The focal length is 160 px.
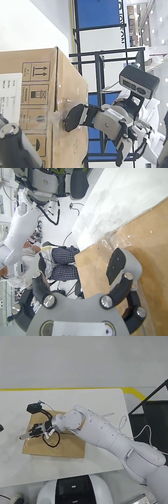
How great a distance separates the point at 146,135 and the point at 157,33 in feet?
19.704

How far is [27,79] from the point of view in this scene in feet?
0.859

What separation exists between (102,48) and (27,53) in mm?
3231

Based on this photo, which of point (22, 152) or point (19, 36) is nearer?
point (22, 152)

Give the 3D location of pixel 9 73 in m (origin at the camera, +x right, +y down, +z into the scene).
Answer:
(-0.124, -0.017, 0.269)

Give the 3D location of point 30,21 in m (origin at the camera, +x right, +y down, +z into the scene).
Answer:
(-0.167, -0.193, 0.500)

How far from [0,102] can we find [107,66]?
10.323 feet

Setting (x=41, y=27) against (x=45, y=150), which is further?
(x=41, y=27)

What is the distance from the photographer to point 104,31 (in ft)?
11.058

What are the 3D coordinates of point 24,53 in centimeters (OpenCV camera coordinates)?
(-10.1, -5.1, 27.2)

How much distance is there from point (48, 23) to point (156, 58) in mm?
6101

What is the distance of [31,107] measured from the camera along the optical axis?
0.823 ft

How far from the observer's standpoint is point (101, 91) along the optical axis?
1.223 metres

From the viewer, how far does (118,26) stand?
3.300 m

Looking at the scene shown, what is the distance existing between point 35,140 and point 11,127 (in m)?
0.174

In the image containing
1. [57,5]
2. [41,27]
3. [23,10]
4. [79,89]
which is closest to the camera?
[79,89]

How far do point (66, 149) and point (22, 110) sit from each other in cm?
10.8

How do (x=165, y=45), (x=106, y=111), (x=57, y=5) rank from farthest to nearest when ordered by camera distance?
(x=165, y=45), (x=57, y=5), (x=106, y=111)

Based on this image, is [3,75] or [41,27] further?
[41,27]

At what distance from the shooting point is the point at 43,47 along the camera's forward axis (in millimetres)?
586

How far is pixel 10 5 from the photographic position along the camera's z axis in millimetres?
405

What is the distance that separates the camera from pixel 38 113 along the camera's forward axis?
24.7 cm

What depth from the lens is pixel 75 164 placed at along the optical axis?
348 millimetres
